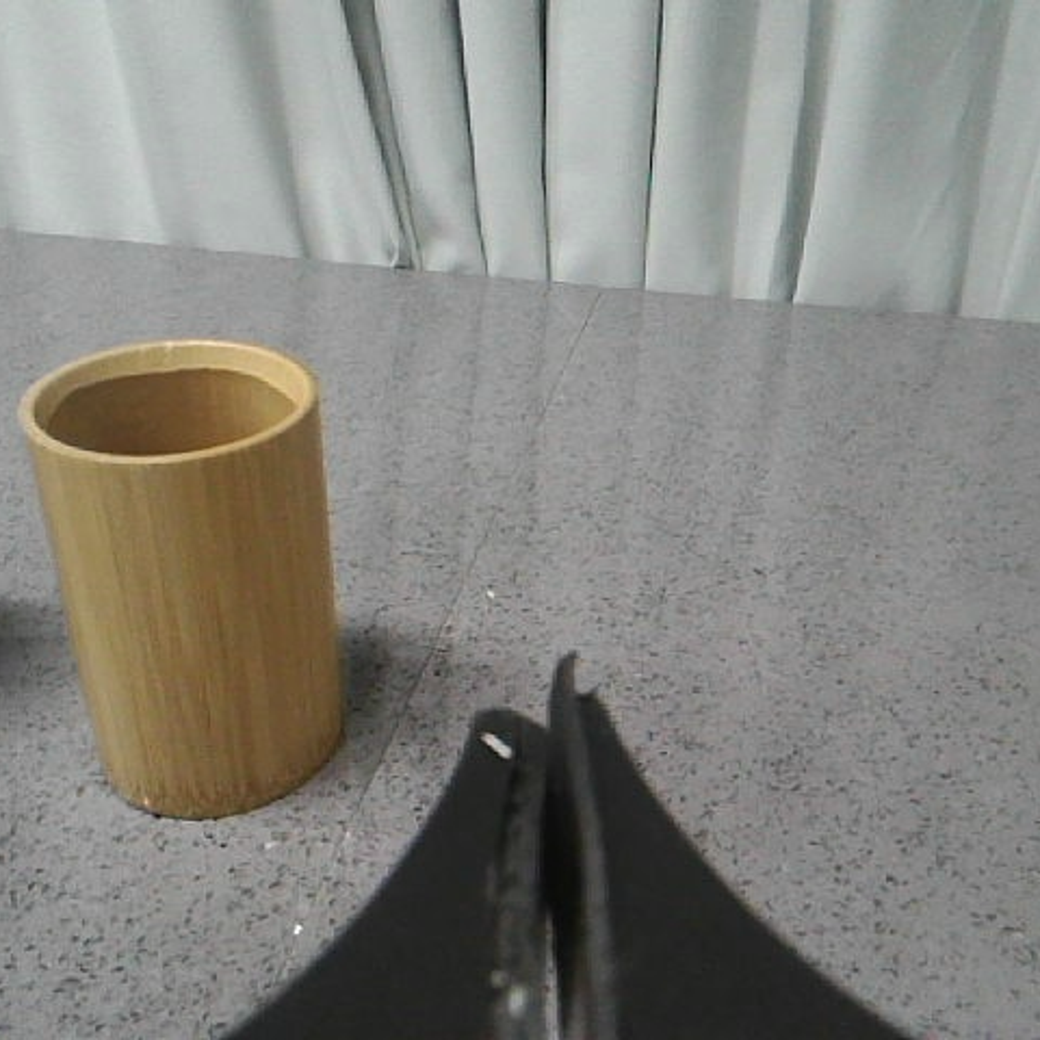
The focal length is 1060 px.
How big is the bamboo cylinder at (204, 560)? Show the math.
True size ≈ 14.9 cm
Edge pixels: (154, 344), (261, 801)
Size in the image = √((261 − 154)² + (801 − 344)²) = 469 px
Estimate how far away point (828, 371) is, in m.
0.658
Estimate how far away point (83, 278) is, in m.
0.777
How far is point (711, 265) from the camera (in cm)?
77.3
